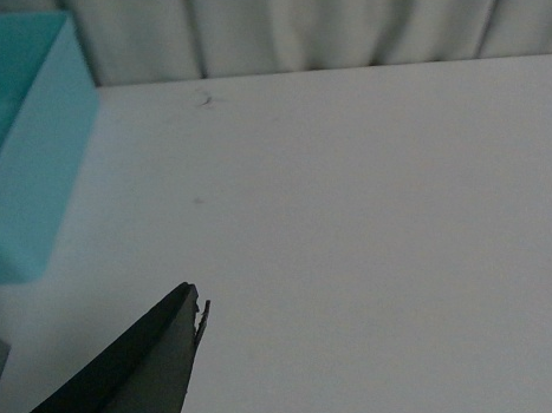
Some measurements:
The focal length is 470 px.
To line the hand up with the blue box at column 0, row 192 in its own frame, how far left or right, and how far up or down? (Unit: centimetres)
23.4 cm to the left, then 9.6 cm down
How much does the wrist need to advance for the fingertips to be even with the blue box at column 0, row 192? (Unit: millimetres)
195 mm
